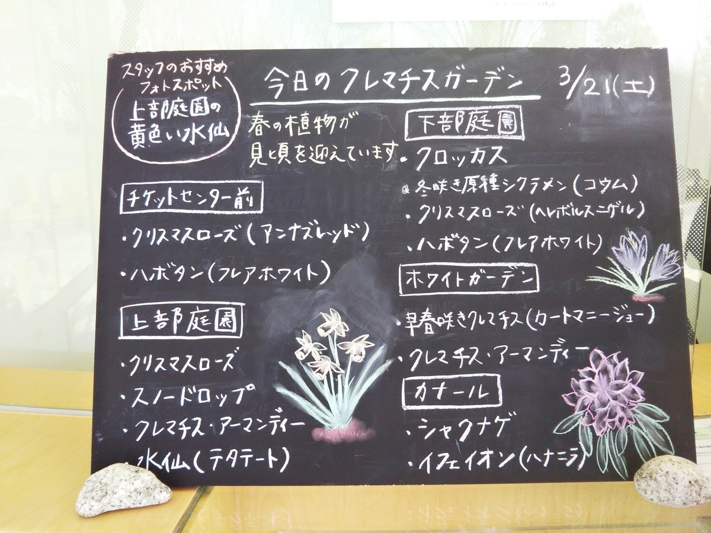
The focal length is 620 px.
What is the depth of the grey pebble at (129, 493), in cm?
58.7
